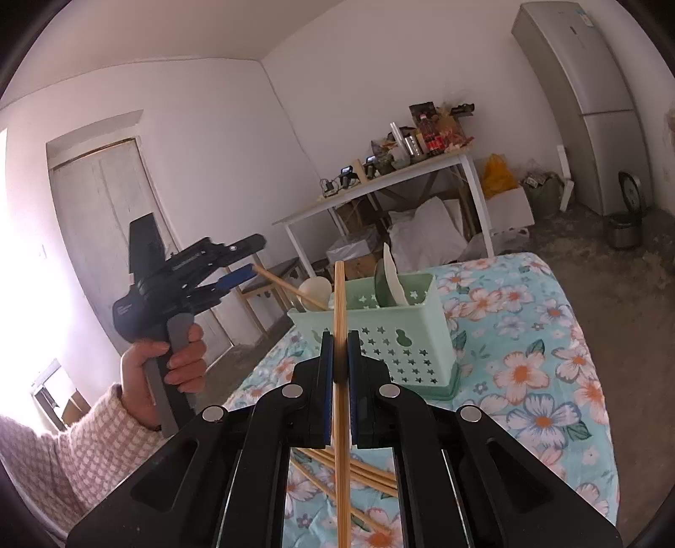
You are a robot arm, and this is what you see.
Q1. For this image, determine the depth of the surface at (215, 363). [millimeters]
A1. 1738 mm

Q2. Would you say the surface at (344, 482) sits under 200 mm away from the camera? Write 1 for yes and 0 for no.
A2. 1

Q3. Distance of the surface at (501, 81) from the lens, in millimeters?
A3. 1350 mm

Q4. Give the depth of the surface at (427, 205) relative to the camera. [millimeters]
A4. 1603 mm

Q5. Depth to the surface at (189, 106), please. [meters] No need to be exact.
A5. 1.57 m

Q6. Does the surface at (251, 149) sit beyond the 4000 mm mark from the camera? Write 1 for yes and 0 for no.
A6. 0

